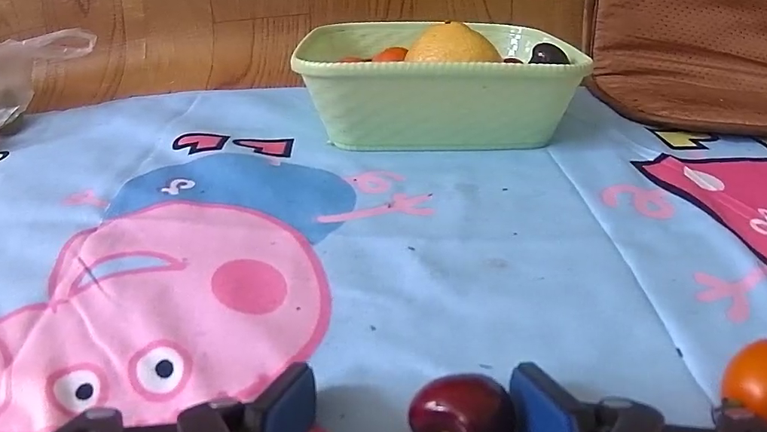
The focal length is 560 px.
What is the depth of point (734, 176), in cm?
29.4
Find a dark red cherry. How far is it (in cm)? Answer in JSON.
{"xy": [461, 421], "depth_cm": 13.1}
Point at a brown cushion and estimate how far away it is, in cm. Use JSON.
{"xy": [738, 1], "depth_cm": 43.5}
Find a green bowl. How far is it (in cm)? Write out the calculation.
Location: (441, 106)
Edge pixels: (305, 86), (579, 86)
Span in pixels = 579 − 305 = 274 px
Physical span ≈ 14.8 cm
Distance from the camera = focal length × physical span / span in pixels = 560 × 14.8 / 274 = 30.2 cm
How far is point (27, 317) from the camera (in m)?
0.182
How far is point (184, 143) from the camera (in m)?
0.316
